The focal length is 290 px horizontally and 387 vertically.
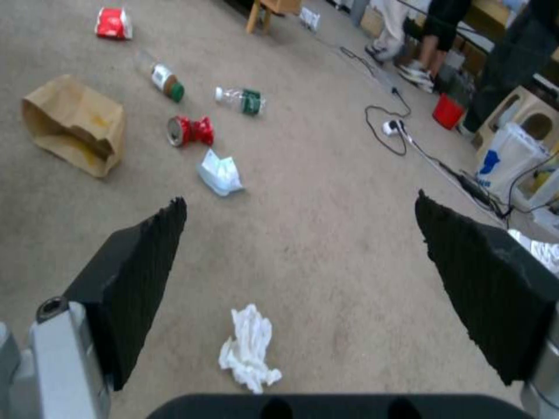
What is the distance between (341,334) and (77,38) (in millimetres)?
953

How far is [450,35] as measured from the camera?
2.785 meters

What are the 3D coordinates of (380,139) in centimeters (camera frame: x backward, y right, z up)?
(-144.0, 50.9, 26.6)

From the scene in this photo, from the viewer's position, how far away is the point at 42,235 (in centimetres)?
45.8

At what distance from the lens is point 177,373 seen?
0.424 meters

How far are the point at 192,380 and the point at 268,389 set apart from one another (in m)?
0.124

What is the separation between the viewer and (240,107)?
0.972m

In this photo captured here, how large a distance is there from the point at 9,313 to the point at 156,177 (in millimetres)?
315

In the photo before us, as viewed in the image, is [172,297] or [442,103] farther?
[442,103]

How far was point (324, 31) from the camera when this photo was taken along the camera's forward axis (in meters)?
2.497

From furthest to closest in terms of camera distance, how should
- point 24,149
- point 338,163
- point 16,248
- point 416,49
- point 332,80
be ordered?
1. point 416,49
2. point 332,80
3. point 338,163
4. point 24,149
5. point 16,248

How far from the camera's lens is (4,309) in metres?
0.382

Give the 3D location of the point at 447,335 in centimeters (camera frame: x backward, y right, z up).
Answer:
(-74.3, 44.1, -25.1)

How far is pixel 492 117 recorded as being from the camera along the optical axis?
7.280ft

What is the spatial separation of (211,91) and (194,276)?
0.609 m

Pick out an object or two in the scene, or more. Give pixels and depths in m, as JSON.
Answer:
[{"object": "brown paper bag", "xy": [75, 125], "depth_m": 0.558}, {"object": "crumpled tissue", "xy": [247, 350], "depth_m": 0.469}]

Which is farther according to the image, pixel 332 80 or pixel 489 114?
pixel 489 114

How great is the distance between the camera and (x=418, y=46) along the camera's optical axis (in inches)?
116.32
